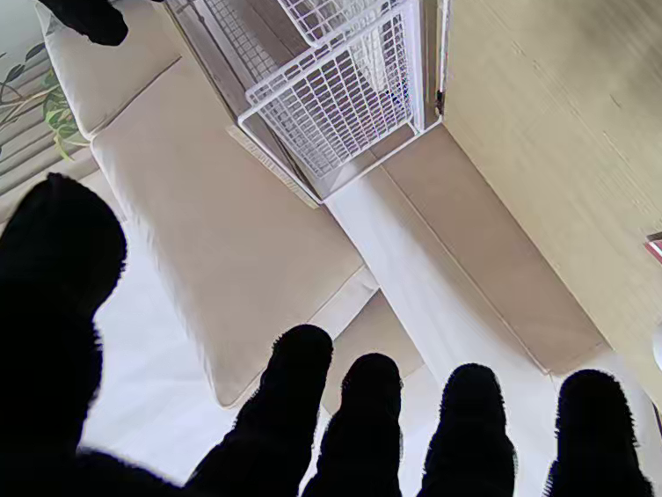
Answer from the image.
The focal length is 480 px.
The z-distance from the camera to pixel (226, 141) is sixty centimetres.
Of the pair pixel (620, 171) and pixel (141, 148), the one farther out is pixel (141, 148).
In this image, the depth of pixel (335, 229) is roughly fifty-seven centimetres.
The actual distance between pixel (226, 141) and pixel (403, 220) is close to twenty-four centimetres.
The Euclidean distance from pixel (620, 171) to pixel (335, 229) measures thirty-five centimetres.
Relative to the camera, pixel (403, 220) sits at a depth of fifty-six centimetres.
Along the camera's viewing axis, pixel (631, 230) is twenty-seven centimetres out.
